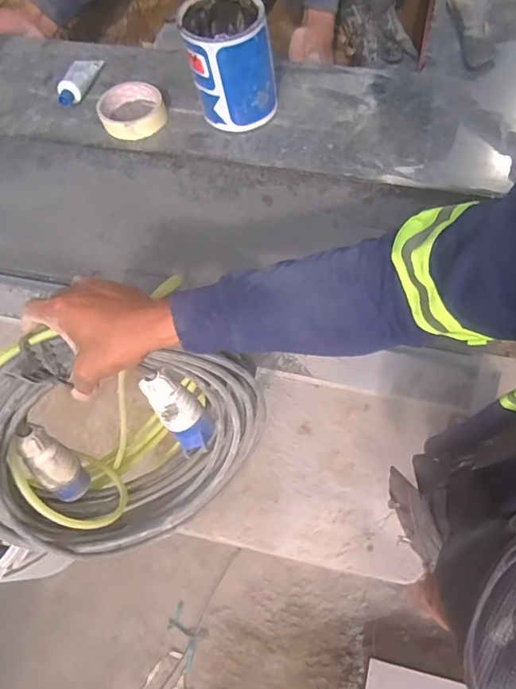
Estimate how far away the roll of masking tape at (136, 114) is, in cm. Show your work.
Endpoints: (96, 111), (167, 111)
Physical size ≈ 9.5 cm
Size in the image = 167 − 96 = 71 px
Focal length ≈ 480 px
Distance = focal length × physical size ÷ size in the image = 480 × 9.5 ÷ 71 = 64.2 cm
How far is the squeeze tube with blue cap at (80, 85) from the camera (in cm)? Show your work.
Endpoints: (95, 60), (62, 106)
Physical size ≈ 8.0 cm
Size in the image = √((95 − 62)² + (106 − 60)²) = 57 px
Distance = focal length × physical size ÷ size in the image = 480 × 8.0 ÷ 57 = 67.4 cm
